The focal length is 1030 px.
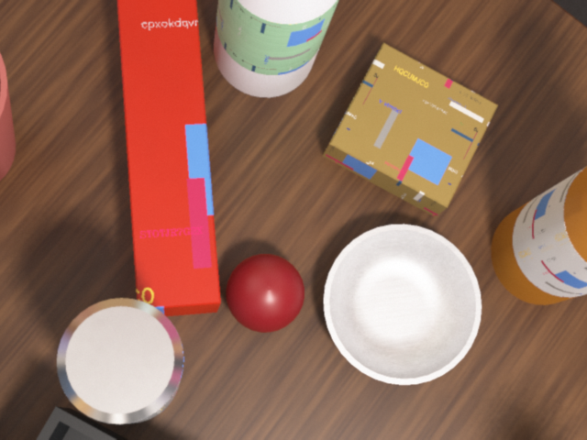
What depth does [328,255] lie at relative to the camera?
0.590 metres

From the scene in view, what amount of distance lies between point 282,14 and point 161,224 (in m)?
0.129

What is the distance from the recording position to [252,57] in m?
0.543

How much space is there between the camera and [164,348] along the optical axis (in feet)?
1.432

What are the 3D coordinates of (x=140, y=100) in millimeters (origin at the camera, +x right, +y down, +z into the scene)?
(-81, -63, 546)

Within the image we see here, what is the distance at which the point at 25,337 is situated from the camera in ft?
1.842

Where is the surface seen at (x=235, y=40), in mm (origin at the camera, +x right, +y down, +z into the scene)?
(-30, -94, 537)

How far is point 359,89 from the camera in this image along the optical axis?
1.905 feet

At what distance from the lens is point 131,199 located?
21.06 inches

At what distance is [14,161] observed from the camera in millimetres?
579

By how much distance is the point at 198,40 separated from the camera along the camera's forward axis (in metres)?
0.556

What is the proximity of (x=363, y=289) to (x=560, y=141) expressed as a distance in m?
0.154

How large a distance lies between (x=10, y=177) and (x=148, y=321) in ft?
0.597

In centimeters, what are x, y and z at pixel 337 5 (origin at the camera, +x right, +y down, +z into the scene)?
(2.7, -12.9, 62.0)

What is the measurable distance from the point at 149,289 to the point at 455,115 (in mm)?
200

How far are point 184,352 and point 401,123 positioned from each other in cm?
17.7

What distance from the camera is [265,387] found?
571 mm

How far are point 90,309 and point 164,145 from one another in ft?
0.429
